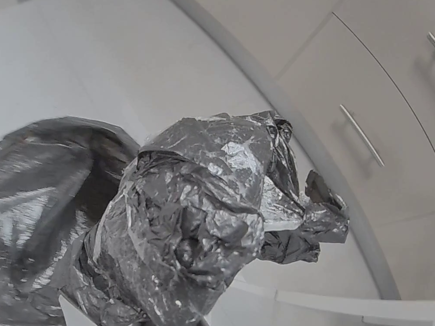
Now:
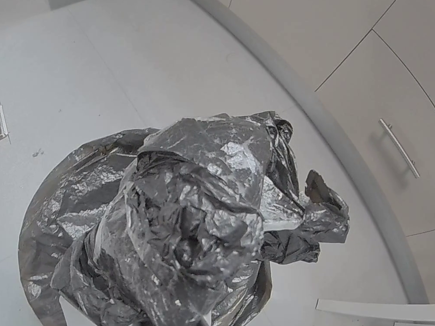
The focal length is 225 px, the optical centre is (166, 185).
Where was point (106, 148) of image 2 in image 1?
[23, 138]
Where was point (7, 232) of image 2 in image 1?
out of view
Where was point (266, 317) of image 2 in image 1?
[222, 309]
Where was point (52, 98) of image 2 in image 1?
[11, 91]
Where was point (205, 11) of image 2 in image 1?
[172, 1]
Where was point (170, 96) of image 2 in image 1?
[127, 87]
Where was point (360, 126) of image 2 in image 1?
[322, 114]
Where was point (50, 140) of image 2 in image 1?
[6, 133]
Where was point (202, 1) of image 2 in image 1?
out of view
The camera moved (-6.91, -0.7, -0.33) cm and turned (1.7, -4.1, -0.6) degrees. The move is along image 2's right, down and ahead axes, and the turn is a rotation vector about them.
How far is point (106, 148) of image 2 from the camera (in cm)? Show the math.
Same point in image 1: (23, 138)
Lens distortion: too large to triangulate
Depth ≈ 21.4 cm
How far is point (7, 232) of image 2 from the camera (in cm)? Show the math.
Same point in image 1: out of view, so can't triangulate
Depth ≈ 42.0 cm
